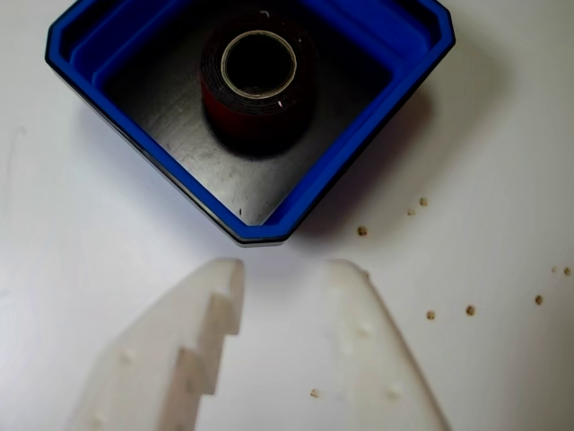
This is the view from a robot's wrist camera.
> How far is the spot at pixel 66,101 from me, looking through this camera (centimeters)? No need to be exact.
18 cm
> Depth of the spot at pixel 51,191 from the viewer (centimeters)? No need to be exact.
17 cm
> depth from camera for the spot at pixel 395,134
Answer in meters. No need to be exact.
0.17 m
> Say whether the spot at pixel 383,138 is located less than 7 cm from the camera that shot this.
Nope
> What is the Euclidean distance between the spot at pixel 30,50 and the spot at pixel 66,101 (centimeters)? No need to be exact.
7 cm
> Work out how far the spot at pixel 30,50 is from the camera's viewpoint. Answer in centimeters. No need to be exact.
18 cm
